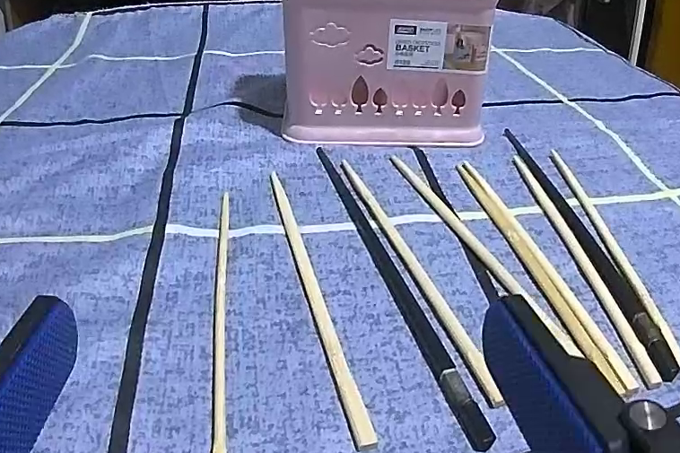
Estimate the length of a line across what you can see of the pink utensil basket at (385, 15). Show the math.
Real size ≈ 13.8 cm
Opposite edges: (284, 36), (490, 41)
Apparent size = sqrt((490 - 284)^2 + (41 - 36)^2) = 206 px
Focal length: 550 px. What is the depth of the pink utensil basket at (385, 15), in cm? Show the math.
Distance = focal length * real size / apparent size = 550 * 13.8 / 206 = 36.8 cm
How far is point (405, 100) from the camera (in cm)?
37.2
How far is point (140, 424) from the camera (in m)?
0.183
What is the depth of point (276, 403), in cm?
19.4
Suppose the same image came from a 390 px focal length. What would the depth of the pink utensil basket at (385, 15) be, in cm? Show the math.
Distance = focal length * real size / apparent size = 390 * 13.8 / 206 = 26.1 cm
